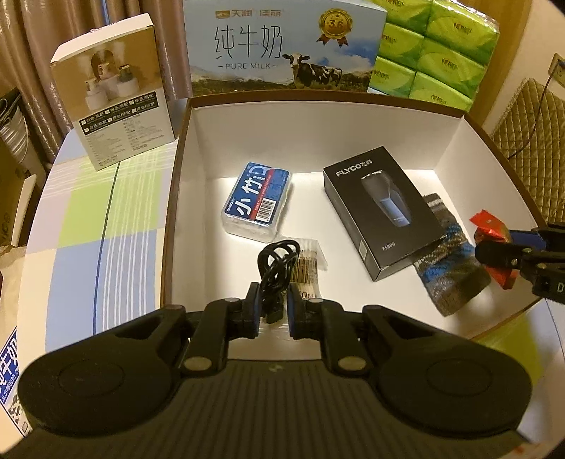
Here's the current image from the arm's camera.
**Find the depth of the black shaver carton near 383,208.**
Roughly 8.8 in

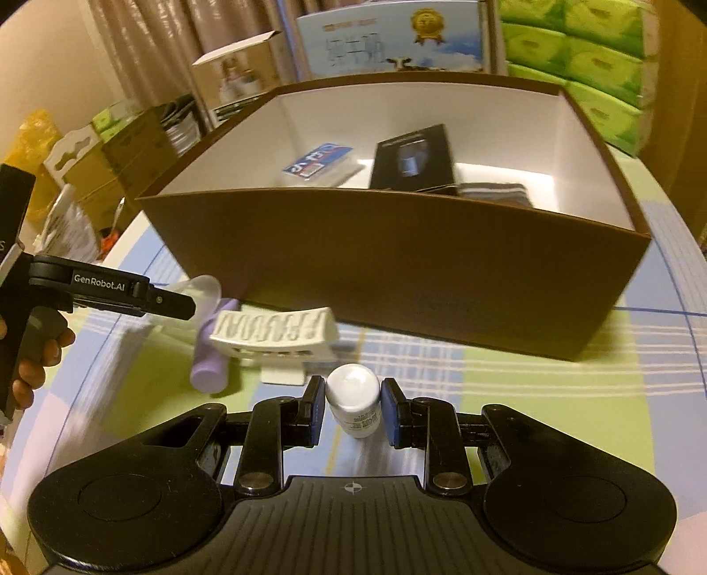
**Find the depth of the blue-and-white pack near 318,166.**
Roughly 12.9 in

